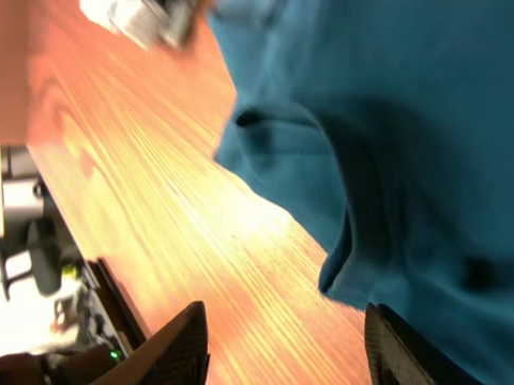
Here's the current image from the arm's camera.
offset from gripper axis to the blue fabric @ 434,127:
right by 6.1 cm, up by 3.3 cm
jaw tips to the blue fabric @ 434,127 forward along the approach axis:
7.9 cm
